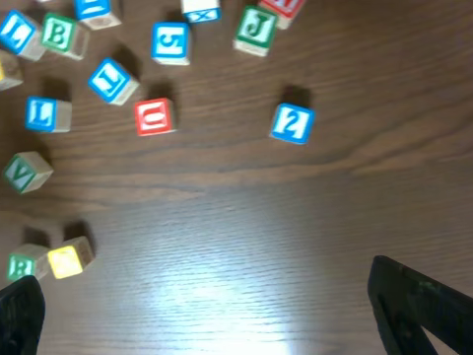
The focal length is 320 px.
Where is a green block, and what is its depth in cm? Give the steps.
Pixel: (58, 25)
Endpoints: (43, 29), (73, 37)
Apparent size = sqrt((73 - 43)^2 + (37 - 29)^2) = 31 px
Actual size: about 2.9 cm
Depth = focal length * actual size / apparent size = 320 * 2.9 / 31 = 29.9 cm
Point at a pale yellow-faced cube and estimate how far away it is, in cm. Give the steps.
Pixel: (72, 256)
Endpoints: (65, 242), (76, 275)
Apparent size = sqrt((76 - 65)^2 + (275 - 242)^2) = 35 px
Actual size: about 3.5 cm
Depth = focal length * actual size / apparent size = 320 * 3.5 / 35 = 32.0 cm
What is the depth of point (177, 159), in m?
0.322
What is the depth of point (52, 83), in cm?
32.9
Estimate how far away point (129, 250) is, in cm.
34.4
